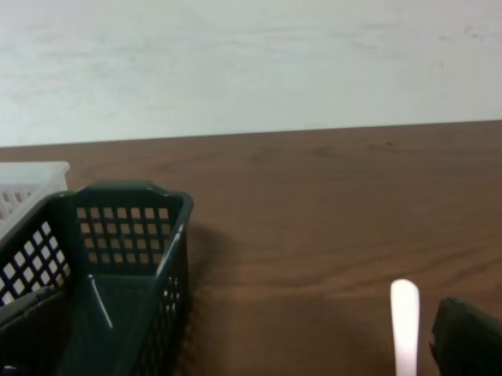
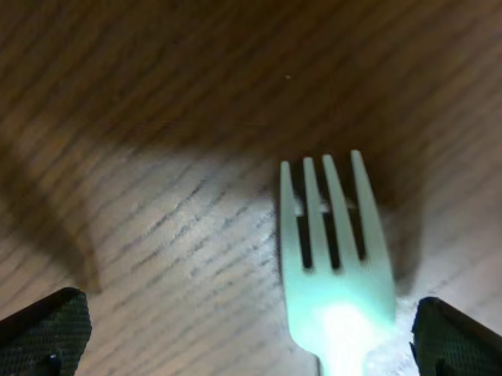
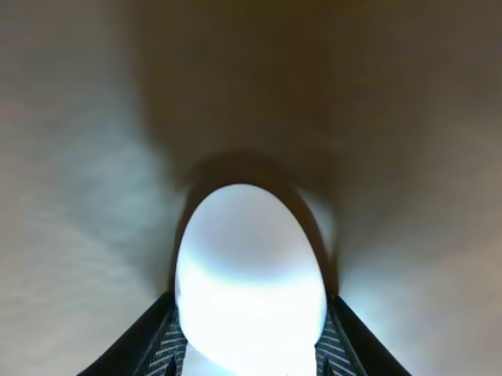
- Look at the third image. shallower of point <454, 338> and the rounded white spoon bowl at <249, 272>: rounded white spoon bowl at <249, 272>
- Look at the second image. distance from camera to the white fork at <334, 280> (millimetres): 87
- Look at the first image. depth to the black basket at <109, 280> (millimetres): 348
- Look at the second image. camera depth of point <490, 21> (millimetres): 73
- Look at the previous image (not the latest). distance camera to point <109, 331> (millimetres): 109
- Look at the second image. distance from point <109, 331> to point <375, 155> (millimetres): 86
